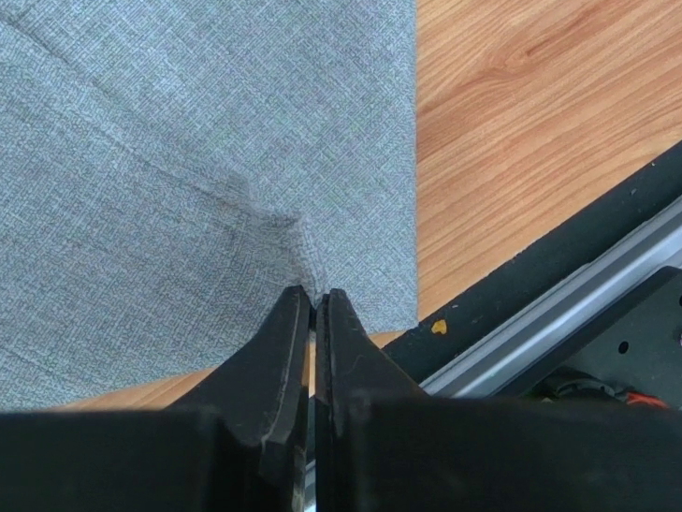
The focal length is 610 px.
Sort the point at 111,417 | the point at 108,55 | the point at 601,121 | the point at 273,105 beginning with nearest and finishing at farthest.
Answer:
the point at 111,417, the point at 108,55, the point at 273,105, the point at 601,121

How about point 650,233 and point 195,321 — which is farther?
point 650,233

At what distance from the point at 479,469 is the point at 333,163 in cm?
18.1

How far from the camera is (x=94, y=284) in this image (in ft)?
0.60

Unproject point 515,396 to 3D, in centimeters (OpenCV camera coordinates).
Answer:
(7.3, 5.9, 26.1)

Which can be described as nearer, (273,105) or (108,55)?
(108,55)

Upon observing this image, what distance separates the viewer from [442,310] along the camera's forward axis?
0.832ft

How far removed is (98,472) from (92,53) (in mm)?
167

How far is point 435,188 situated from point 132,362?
0.411 ft

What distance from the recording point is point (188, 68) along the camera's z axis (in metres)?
0.18

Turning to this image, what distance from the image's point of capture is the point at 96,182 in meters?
0.18

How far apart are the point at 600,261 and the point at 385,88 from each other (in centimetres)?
14.5

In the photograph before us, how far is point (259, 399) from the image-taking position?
0.08 m

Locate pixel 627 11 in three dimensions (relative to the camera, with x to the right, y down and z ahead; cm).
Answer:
(11.8, -10.1, 25.0)

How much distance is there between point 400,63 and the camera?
0.689 feet

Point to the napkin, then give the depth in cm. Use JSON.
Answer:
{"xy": [2, 111], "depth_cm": 16.4}

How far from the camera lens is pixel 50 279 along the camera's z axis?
178 mm

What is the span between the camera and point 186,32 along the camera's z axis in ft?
0.60
